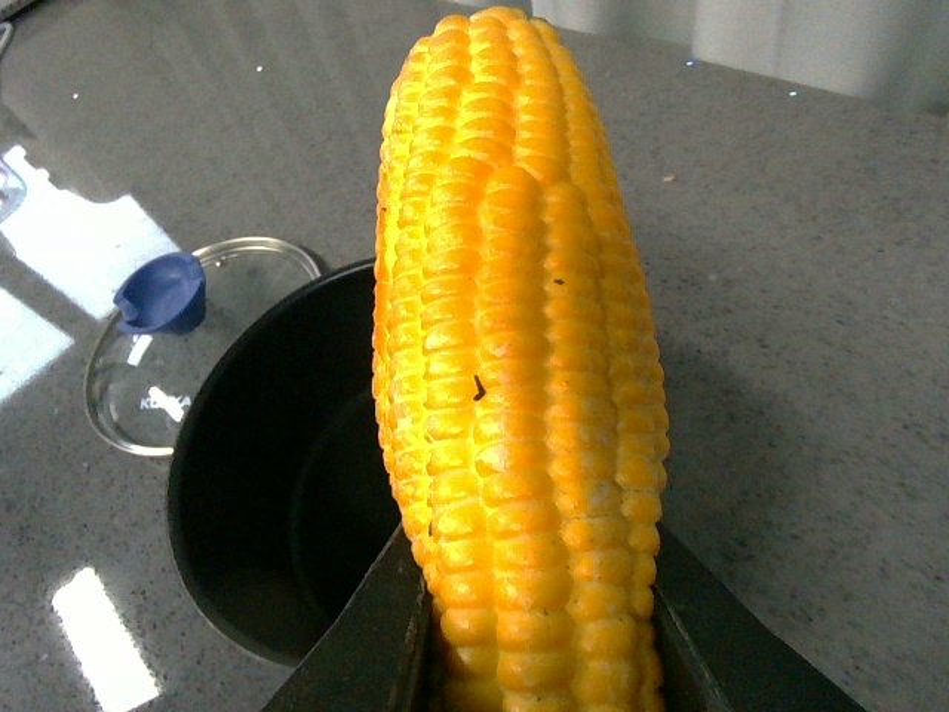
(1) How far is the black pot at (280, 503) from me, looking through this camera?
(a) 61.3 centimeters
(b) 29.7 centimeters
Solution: b
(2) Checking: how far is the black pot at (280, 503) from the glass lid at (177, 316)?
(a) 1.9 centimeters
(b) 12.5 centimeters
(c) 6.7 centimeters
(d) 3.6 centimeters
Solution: b
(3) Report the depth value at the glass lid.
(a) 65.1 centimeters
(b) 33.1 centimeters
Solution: b
